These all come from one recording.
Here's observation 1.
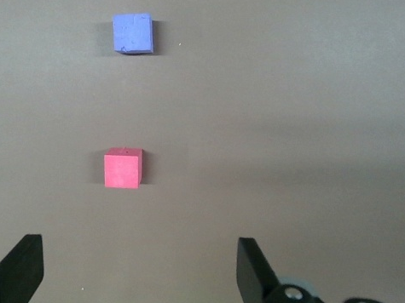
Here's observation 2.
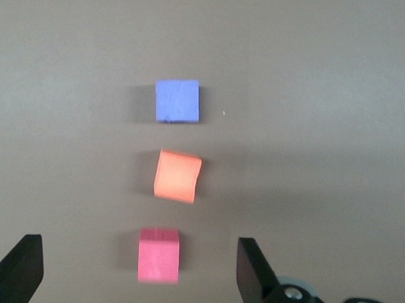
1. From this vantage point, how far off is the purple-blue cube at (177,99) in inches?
18.9 inches
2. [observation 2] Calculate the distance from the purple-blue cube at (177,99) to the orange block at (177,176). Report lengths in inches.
4.5 inches
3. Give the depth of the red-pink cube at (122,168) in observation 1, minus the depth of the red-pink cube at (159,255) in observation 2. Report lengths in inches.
3.7 inches
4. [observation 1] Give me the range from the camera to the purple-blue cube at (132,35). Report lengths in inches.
21.5 inches
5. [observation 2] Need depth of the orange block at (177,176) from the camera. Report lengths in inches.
19.5 inches
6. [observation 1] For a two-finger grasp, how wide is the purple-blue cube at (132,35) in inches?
2.6 inches
